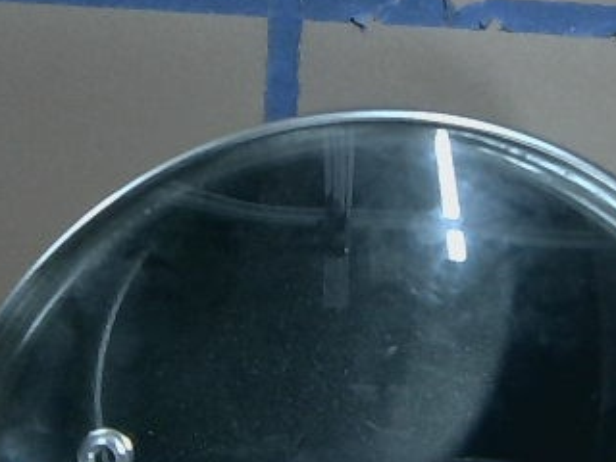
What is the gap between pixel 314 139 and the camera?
0.743 feet

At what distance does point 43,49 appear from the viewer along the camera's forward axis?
0.256m

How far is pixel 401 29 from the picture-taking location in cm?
25.8

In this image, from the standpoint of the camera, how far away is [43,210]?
262 millimetres

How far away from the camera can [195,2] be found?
256 millimetres

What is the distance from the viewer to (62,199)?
10.31 inches

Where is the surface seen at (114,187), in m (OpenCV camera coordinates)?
(-0.056, -0.013, 0.262)

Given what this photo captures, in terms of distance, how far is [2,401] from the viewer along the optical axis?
23.0cm

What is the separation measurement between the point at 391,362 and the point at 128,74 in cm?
11.1

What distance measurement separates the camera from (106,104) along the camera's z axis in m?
0.259

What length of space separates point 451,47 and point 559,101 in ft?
0.119

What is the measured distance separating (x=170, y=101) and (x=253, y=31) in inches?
1.24

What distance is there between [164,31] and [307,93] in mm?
45

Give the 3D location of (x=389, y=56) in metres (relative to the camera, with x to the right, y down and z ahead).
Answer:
(0.024, -0.051, 0.259)

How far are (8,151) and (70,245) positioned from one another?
0.052 metres

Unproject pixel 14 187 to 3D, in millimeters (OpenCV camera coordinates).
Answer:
(-85, -13, 261)

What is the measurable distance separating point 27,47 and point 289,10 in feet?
0.250

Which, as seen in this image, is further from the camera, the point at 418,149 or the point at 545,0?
the point at 545,0

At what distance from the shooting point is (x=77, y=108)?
0.849 feet

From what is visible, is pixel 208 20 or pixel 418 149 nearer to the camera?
pixel 418 149
